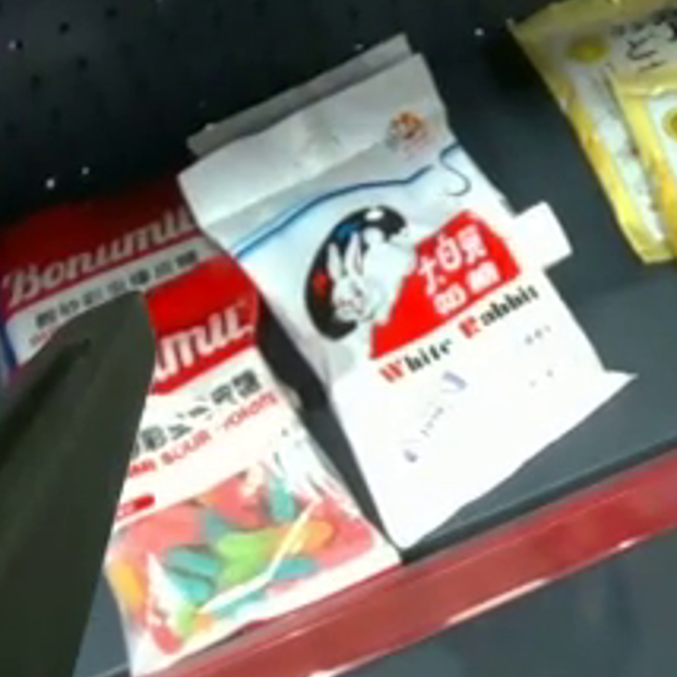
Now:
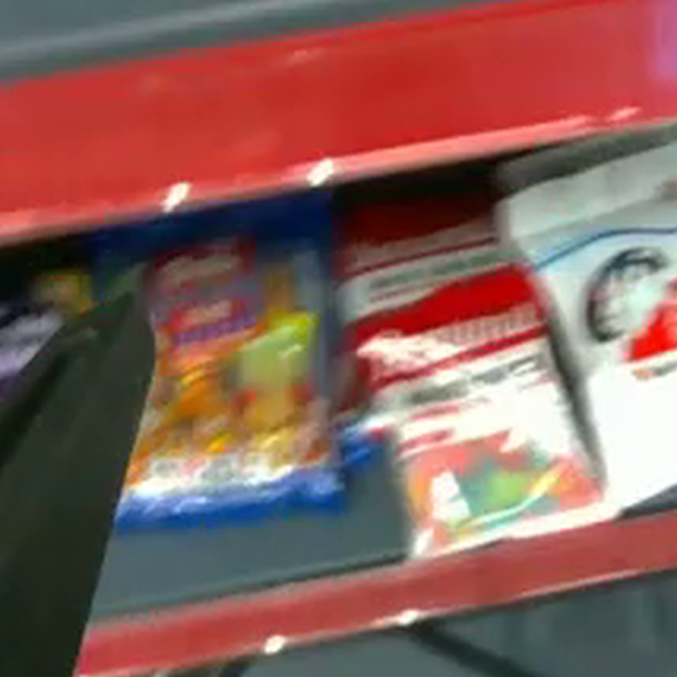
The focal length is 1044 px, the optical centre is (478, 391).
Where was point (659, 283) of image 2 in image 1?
[400, 248]
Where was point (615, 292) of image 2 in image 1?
[341, 271]
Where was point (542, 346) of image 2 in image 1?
[254, 359]
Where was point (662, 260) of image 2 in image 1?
[398, 220]
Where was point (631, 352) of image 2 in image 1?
[376, 344]
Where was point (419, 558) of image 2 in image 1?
[143, 673]
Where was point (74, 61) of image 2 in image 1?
out of view
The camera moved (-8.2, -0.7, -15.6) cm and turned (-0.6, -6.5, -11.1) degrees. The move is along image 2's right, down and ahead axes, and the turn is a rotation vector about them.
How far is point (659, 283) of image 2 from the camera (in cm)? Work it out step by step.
Same point in image 1: (400, 248)
Lens distortion: small
With the camera's turn undone = (400, 248) rotated by (0.6, 6.5, 11.1) degrees = (548, 236)
Parallax in x = 548 - 659 = -111 px
Pixels from centre = 548 - 478 = 70 px
Depth = (focal length * move right - pixels from centre * move ahead) / parallax = (1044 * (-8.2) - 70 * (-15.6)) / (-111) = (-8560.8 - (-1092)) / (-111) = -7468.8 / (-111) = 67.3 cm
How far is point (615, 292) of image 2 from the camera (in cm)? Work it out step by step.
Same point in image 1: (341, 271)
Lens distortion: small
With the camera's turn undone = (341, 271) rotated by (0.6, 6.5, 11.1) degrees = (486, 248)
Parallax in x = 486 - 615 = -129 px
Pixels from centre = 486 - 478 = 8 px
Depth = (focal length * move right - pixels from centre * move ahead) / parallax = (1044 * (-8.2) - 8 * (-15.6)) / (-129) = (-8560.8 - (-124.8)) / (-129) = -8436 / (-129) = 65.4 cm
